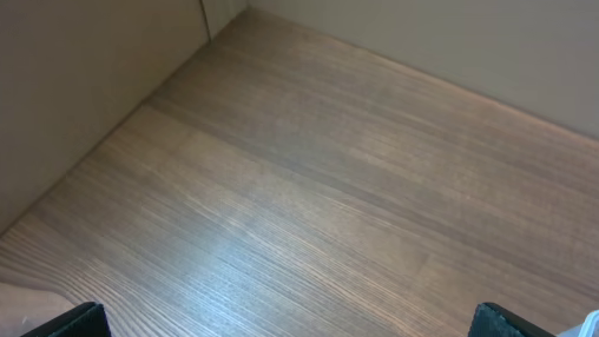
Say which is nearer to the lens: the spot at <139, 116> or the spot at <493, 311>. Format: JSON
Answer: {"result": "spot at <493, 311>"}
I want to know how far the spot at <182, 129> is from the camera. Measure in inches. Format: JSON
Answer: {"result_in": 22.3}
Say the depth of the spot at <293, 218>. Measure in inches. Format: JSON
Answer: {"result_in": 19.0}
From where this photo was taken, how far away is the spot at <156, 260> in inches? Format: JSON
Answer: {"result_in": 17.8}
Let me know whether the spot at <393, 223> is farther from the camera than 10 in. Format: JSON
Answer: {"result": true}
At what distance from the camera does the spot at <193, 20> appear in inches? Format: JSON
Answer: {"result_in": 24.4}
